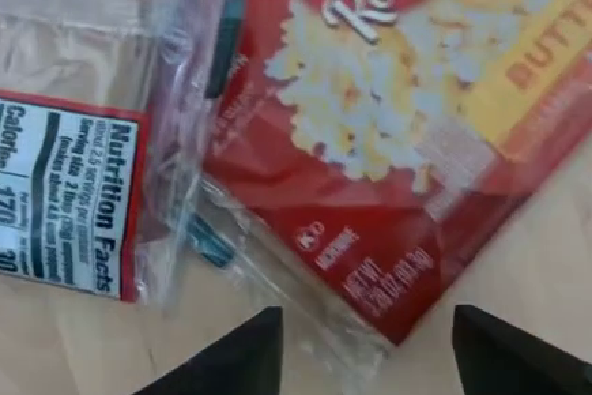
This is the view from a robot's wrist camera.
<question>distance gripper fingertips→the packet near (411, 106)?
A. 5 centimeters B. 2 centimeters C. 3 centimeters</question>
<answer>A.</answer>
